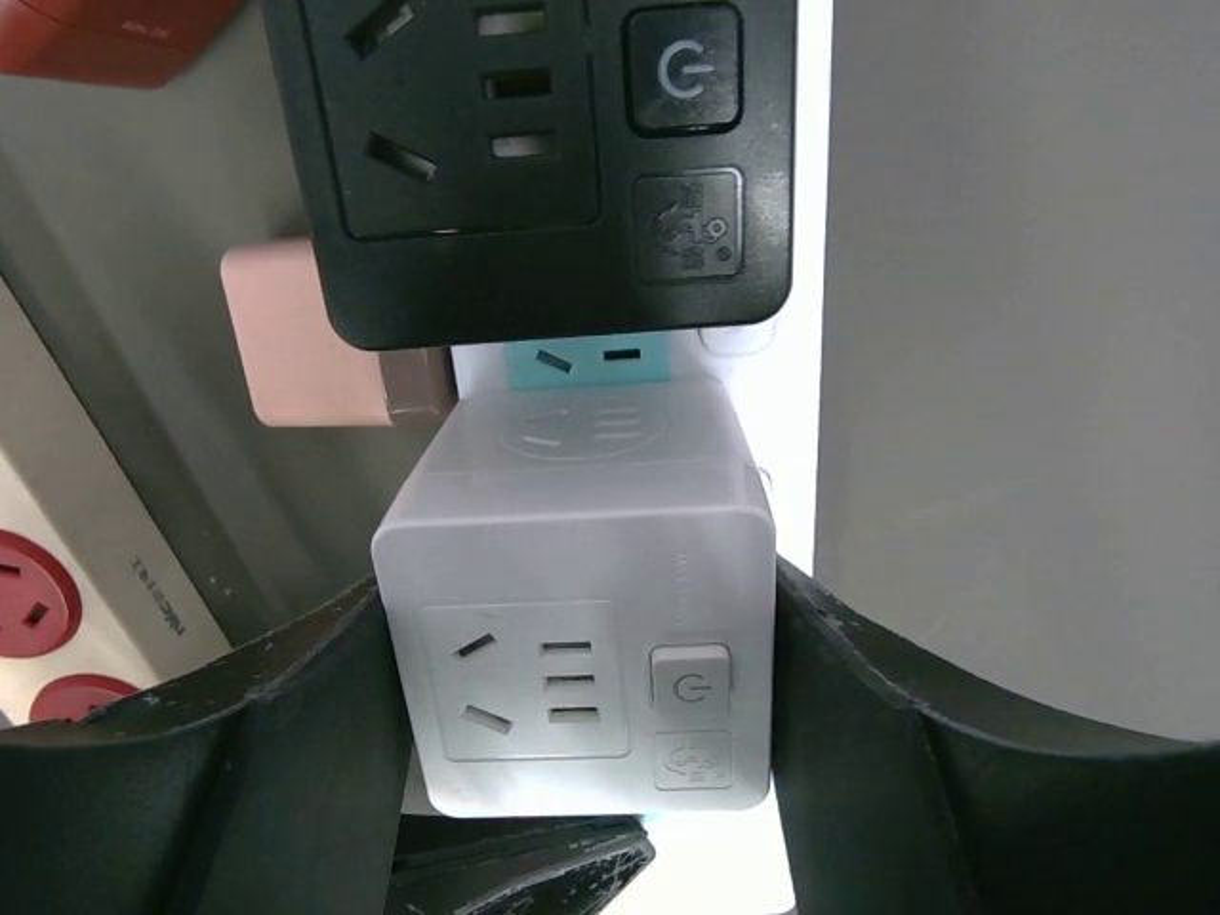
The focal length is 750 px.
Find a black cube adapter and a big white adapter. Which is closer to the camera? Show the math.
Black cube adapter: pixel (523, 170), depth ~ 8.6 cm
Big white adapter: pixel (574, 551), depth ~ 10.7 cm
Depths: 8.6 < 10.7
Closer: black cube adapter
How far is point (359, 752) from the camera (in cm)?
10.1
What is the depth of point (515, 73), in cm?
8.2
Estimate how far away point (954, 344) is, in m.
0.187
